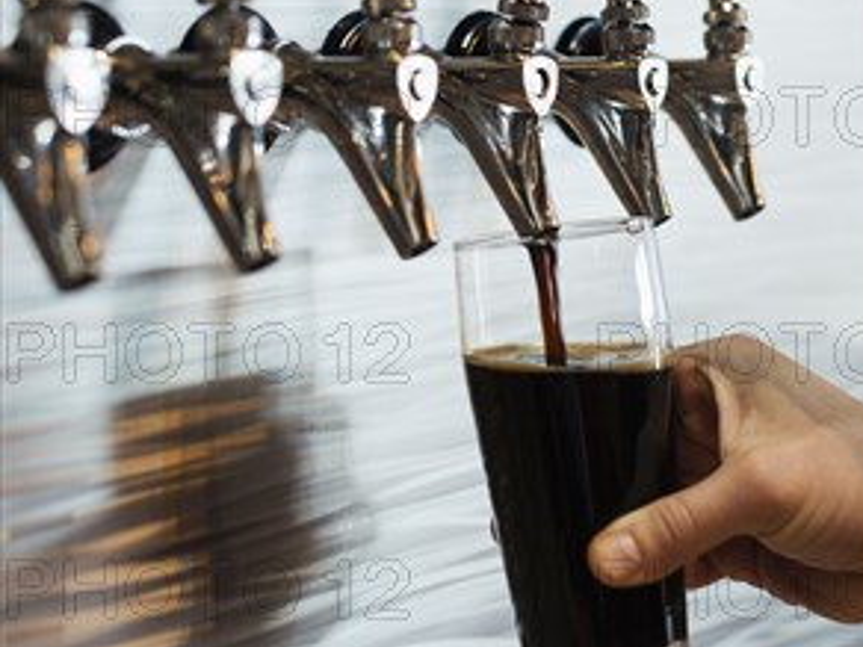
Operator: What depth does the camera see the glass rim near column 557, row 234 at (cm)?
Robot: Around 120.9 centimeters.
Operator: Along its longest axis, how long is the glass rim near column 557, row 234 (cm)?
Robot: Around 6.7 centimeters.
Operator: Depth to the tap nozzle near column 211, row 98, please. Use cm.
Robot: Around 118.3 centimeters.
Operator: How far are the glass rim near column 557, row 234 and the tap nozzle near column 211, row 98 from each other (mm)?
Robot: Around 126 millimeters.
